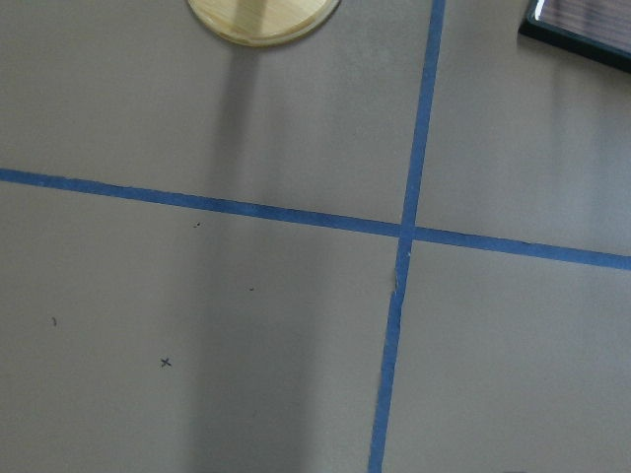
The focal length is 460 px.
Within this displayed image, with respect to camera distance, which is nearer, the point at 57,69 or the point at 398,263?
the point at 398,263

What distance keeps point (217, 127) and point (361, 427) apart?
25.3 centimetres

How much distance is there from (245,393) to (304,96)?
9.17 inches

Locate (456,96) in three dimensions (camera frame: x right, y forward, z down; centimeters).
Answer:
(10.8, 35.0, -10.7)

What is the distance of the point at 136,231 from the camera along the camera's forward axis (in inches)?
14.02

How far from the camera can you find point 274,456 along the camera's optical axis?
339mm

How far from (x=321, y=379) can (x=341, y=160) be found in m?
0.167

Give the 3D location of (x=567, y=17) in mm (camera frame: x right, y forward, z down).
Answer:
(189, 343, -165)

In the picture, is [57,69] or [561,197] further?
[57,69]

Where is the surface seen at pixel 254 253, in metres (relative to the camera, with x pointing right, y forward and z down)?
(-0.048, 0.350, 0.014)

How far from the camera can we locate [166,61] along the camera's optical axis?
0.364 metres

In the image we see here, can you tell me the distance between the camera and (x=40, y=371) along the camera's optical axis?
35.2 centimetres

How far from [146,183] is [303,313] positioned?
0.523 ft

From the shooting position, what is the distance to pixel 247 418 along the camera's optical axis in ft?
1.122

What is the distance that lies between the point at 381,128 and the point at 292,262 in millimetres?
124

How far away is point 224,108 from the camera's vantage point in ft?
1.178

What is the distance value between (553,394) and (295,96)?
296 mm

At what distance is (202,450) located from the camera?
342 millimetres

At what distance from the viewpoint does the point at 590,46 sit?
0.342 metres

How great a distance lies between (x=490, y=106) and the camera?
348 mm
